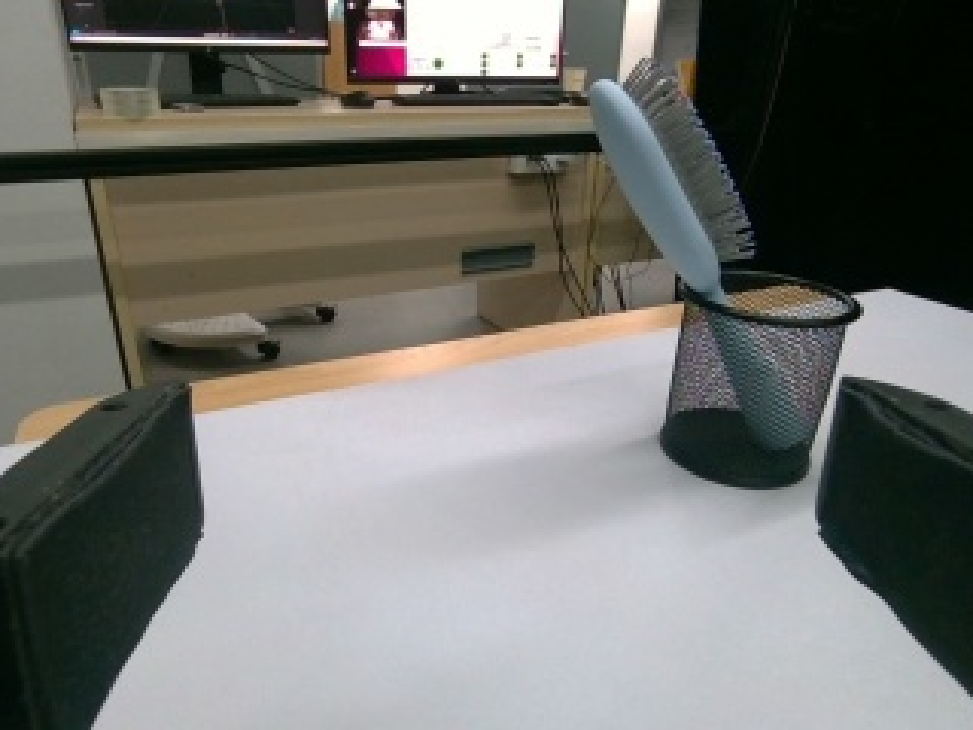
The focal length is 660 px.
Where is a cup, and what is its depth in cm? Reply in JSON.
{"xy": [758, 342], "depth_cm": 32.5}
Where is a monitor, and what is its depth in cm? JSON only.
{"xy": [442, 44], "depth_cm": 172.8}
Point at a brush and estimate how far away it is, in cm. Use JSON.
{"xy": [655, 141], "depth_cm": 29.6}
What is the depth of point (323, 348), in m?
2.09
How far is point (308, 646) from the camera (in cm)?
25.6
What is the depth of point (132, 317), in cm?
138.0
